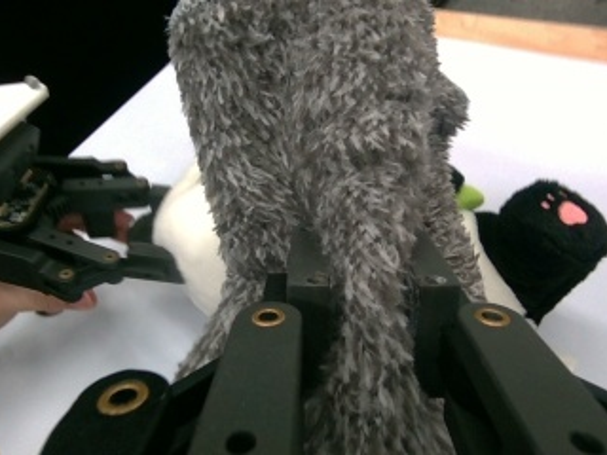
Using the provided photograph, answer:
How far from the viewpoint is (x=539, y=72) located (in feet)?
1.072

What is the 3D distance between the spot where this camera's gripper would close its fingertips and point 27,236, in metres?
0.196

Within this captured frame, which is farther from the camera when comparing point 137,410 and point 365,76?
point 365,76

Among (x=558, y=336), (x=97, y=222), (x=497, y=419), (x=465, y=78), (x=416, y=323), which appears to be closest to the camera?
(x=497, y=419)

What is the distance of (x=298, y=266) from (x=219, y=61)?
0.169ft

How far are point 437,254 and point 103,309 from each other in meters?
0.340

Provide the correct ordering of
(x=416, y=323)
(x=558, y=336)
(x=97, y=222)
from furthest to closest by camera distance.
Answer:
(x=97, y=222) → (x=558, y=336) → (x=416, y=323)

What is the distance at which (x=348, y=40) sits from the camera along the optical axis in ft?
0.291

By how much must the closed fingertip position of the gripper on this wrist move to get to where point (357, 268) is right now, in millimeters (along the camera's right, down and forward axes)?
(-3, 1, -33)

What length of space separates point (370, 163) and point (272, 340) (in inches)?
1.61

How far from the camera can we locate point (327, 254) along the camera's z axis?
0.282ft

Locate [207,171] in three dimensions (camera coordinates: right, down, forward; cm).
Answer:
(-2.3, -1.4, 10.1)

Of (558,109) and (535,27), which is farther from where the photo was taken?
(535,27)

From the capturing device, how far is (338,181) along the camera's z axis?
0.283 feet

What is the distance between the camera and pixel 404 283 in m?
0.078

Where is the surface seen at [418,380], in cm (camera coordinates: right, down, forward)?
(2.2, 2.9, 7.7)

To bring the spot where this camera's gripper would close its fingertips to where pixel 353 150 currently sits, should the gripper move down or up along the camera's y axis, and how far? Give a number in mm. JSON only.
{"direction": "up", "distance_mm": 22}

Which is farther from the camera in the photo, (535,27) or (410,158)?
(535,27)

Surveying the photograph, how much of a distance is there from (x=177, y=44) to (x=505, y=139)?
0.276 metres

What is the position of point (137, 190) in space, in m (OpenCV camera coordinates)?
(-0.106, -0.024, 0.269)

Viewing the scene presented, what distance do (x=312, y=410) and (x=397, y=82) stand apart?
0.069 meters

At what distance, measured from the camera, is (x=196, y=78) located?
0.097 meters

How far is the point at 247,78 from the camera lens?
0.097 meters

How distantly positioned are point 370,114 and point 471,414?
5.9cm

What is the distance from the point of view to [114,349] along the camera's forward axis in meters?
0.327

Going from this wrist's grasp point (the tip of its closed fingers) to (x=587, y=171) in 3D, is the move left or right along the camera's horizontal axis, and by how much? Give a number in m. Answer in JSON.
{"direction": "right", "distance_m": 0.176}

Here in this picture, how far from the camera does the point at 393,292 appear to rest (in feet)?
0.250
